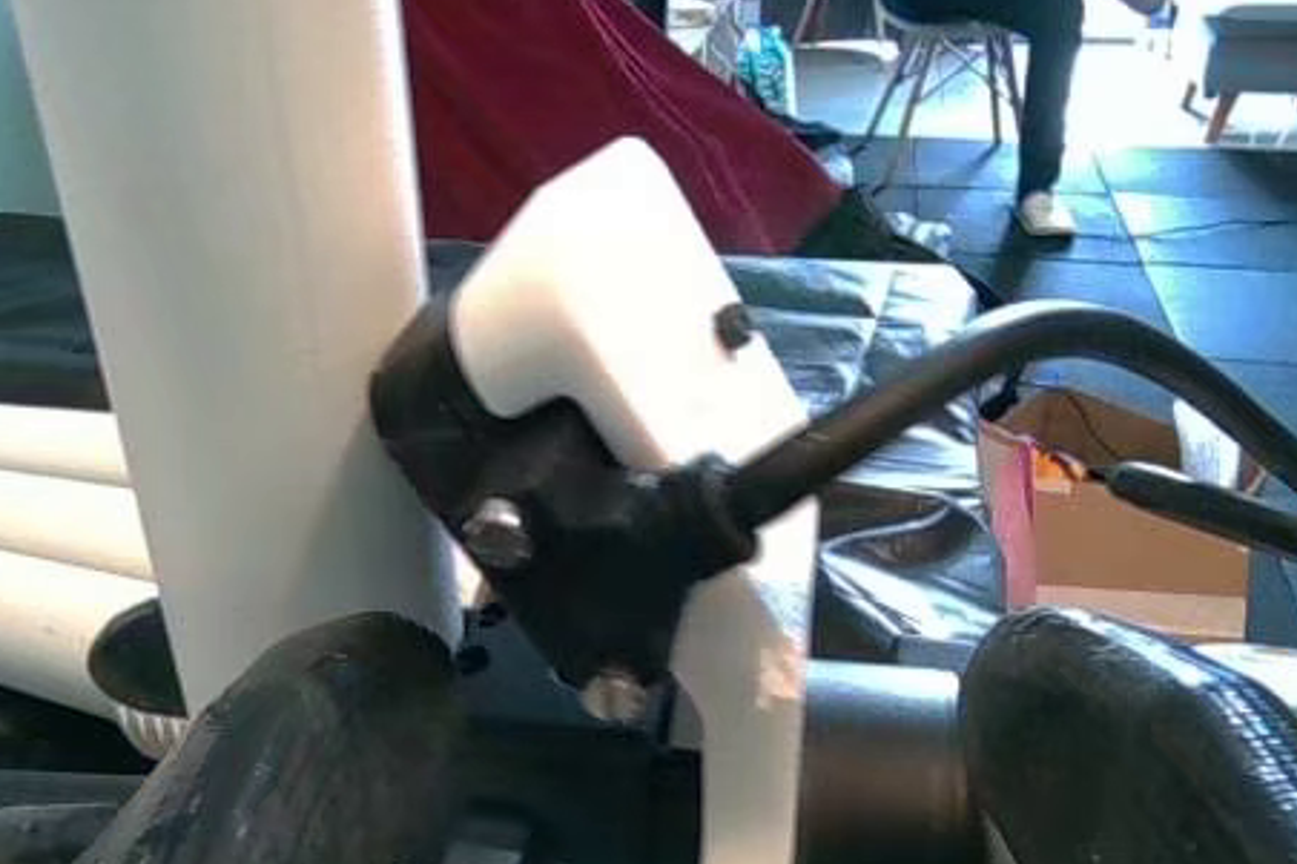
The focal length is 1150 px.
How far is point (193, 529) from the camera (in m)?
0.124
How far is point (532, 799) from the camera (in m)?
0.135
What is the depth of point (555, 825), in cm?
13.4
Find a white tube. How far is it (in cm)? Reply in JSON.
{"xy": [208, 12], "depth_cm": 10.1}
